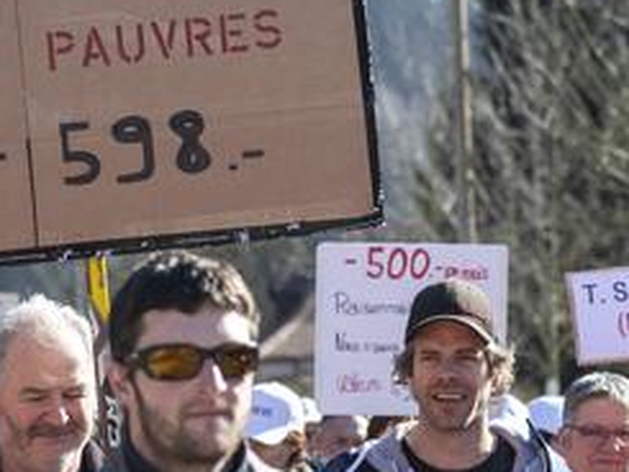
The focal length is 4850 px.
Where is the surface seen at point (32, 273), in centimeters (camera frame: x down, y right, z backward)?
(49, -375, -6425)

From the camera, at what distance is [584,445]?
42.4 feet

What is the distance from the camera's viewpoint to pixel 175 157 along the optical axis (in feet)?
39.6

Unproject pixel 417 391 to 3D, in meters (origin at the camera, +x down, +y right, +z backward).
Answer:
(0.34, 0.23, -10.67)

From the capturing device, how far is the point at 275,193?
1211 cm

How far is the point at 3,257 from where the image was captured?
1194 cm

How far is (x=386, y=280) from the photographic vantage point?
17741mm

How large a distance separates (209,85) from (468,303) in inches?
68.3

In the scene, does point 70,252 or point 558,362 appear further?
point 558,362

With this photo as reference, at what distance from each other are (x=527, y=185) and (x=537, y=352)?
3.19 meters

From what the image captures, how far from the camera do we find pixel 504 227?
154 feet

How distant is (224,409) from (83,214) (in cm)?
394

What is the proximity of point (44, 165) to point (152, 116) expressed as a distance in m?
0.34

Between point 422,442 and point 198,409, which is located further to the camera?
point 422,442

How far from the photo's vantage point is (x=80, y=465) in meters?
10.3

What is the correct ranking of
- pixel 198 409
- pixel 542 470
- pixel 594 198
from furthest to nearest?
pixel 594 198 → pixel 542 470 → pixel 198 409

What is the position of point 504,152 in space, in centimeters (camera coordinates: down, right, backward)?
(-80, 183, -4673)

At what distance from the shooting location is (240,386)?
8.10 metres

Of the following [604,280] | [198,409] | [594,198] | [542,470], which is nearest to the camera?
[198,409]

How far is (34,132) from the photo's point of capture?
39.7ft

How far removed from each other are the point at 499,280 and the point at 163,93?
5.10 meters

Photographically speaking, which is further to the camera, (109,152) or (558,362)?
(558,362)

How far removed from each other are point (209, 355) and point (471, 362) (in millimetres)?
2620
